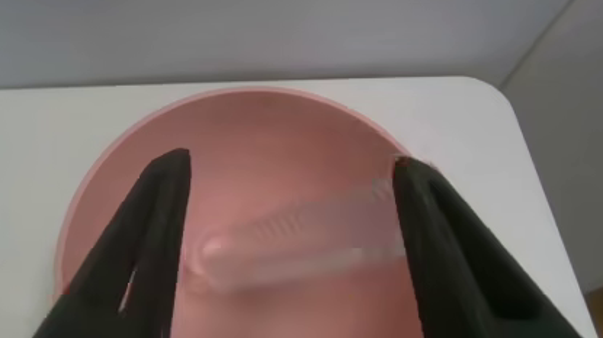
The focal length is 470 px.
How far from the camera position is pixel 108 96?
28.0cm

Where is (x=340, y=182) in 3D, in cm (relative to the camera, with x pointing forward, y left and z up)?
(22.5, -1.8, -0.6)

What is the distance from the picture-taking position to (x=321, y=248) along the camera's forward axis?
0.223 meters

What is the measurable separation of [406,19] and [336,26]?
0.039 meters

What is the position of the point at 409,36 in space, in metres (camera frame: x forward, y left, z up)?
(0.290, -0.063, 0.078)

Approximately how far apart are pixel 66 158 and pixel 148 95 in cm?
6.2

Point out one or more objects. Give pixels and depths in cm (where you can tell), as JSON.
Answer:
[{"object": "clear tube", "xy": [298, 237]}, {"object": "pink bowl", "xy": [241, 148], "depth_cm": 22.2}]

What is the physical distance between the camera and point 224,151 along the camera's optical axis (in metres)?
0.220

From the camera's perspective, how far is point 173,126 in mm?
200

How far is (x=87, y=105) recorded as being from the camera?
27.5 centimetres

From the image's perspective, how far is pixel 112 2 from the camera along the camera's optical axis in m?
0.233

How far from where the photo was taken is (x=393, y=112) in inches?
11.87

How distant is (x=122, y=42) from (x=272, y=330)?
0.174 meters

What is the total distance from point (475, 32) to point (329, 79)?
90mm

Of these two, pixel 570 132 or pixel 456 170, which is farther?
pixel 570 132

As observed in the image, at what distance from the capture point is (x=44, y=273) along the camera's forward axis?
0.225 metres

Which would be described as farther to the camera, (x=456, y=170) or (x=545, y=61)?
(x=545, y=61)

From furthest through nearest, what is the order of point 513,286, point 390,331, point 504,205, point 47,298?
point 504,205, point 47,298, point 390,331, point 513,286
